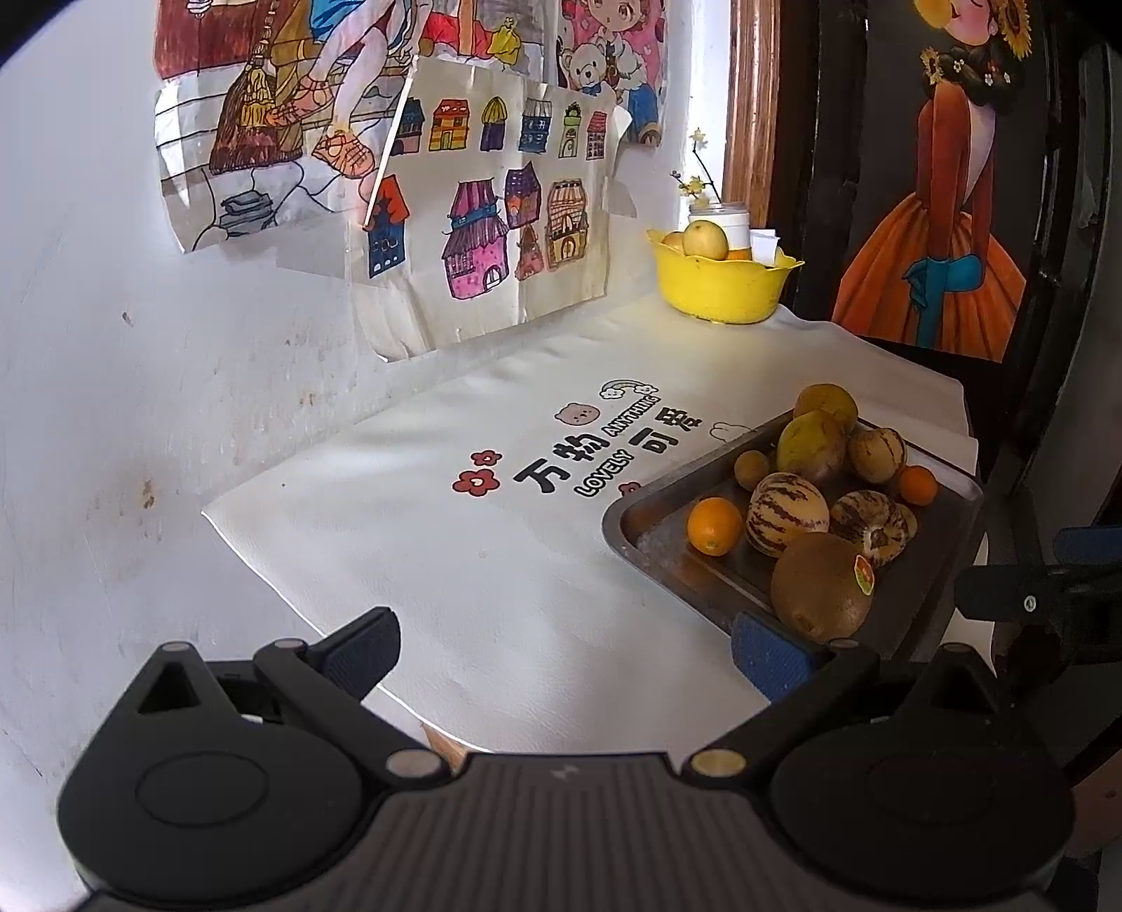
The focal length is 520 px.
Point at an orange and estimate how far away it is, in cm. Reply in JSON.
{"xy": [714, 527], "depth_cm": 28.7}
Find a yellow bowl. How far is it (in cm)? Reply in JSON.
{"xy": [710, 290], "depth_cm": 60.7}
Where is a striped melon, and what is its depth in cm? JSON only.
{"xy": [789, 508], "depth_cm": 27.3}
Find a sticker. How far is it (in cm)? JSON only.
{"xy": [862, 568], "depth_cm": 22.7}
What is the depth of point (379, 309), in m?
0.383
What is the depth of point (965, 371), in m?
0.998
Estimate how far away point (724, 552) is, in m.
0.290
